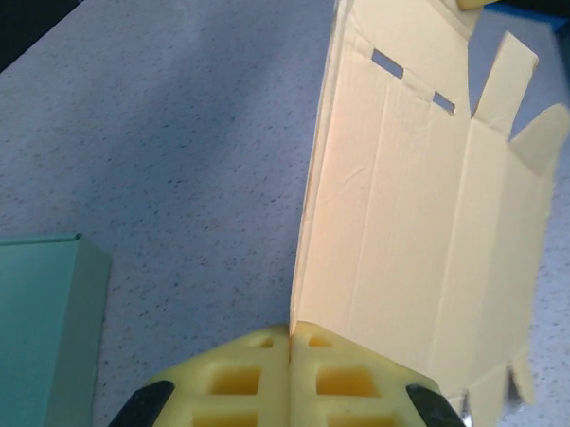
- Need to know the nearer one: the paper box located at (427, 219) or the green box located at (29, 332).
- the paper box
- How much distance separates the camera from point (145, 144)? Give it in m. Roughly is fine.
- about 0.39m
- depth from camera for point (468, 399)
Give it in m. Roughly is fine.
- about 0.22m
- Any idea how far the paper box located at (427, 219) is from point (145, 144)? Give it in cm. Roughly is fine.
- about 32cm
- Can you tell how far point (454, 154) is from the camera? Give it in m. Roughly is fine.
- about 0.18m
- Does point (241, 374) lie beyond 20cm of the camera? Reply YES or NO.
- NO
